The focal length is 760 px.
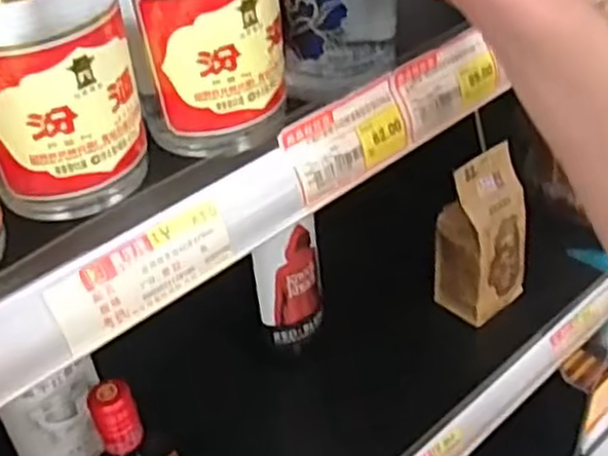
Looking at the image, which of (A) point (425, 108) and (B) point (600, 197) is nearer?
(B) point (600, 197)

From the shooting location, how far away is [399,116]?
1.213 ft

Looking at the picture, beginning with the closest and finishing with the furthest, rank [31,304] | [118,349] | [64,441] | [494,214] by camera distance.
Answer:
1. [31,304]
2. [64,441]
3. [118,349]
4. [494,214]

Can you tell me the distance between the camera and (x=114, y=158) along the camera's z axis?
1.018 ft

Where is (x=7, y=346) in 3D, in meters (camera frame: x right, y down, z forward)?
(-0.106, 0.042, 0.266)

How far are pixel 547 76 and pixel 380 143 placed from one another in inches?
3.34

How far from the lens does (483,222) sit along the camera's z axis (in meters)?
0.63

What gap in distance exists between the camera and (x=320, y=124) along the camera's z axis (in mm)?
343

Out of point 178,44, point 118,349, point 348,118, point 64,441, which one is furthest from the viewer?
point 118,349

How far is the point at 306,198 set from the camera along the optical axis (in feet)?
1.12

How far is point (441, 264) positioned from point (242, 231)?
395 millimetres

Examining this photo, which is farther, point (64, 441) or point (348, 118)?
point (64, 441)

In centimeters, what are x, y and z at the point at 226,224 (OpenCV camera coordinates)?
(-3.2, -0.2, 31.6)

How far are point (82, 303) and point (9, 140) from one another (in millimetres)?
70

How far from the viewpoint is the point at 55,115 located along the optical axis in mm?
286

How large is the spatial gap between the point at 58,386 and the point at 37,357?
0.24 m

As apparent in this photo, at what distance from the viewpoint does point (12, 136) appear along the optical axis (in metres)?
0.29

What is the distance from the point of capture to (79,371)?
50.5 cm

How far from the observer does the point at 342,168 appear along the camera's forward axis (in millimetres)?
351

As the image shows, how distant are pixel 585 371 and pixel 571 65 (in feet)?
2.11

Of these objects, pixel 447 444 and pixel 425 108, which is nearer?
pixel 425 108

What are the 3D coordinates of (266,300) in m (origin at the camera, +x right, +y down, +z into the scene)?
(-0.030, 0.058, 0.610)

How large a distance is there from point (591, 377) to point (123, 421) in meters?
0.59
